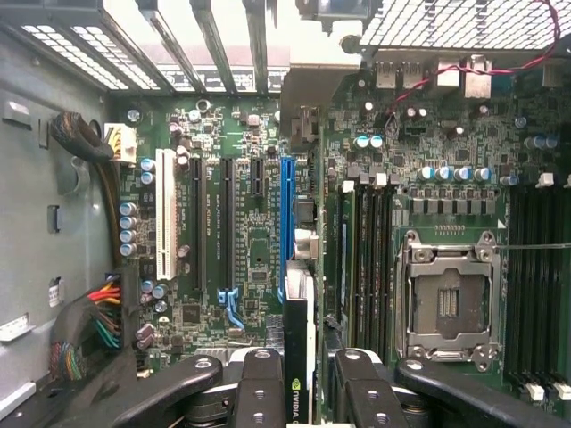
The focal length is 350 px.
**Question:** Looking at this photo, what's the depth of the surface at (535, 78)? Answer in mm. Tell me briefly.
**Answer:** The surface at (535, 78) has a depth from the camera of 231 mm.

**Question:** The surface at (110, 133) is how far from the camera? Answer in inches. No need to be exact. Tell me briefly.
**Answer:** The surface at (110, 133) sits 8 in from the camera.

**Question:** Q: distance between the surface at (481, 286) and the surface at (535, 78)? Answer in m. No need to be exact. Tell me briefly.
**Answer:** Measured in 3D, the distance from the surface at (481, 286) to the surface at (535, 78) is 0.15 m.

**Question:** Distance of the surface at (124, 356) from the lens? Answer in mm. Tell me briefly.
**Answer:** Relative to the camera, the surface at (124, 356) sits at a depth of 210 mm.

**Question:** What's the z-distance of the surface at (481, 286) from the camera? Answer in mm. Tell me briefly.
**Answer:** In camera coordinates, the surface at (481, 286) has a depth of 249 mm.

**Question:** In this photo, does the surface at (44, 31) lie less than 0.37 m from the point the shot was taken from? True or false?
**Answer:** True

